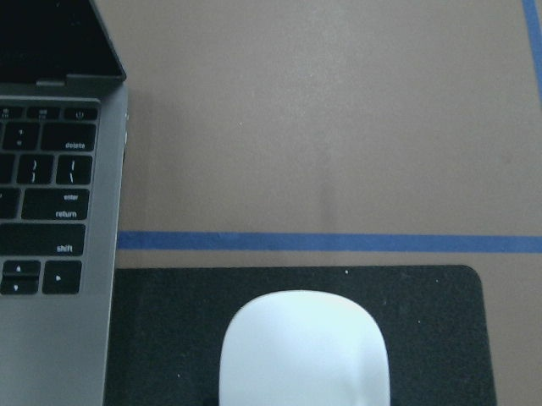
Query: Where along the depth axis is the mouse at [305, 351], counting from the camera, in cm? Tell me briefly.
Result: Roughly 16.2 cm.
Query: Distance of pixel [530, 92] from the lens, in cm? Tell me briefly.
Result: Depth: 25.0 cm.
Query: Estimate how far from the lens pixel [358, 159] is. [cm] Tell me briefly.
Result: It's roughly 22.8 cm from the lens.
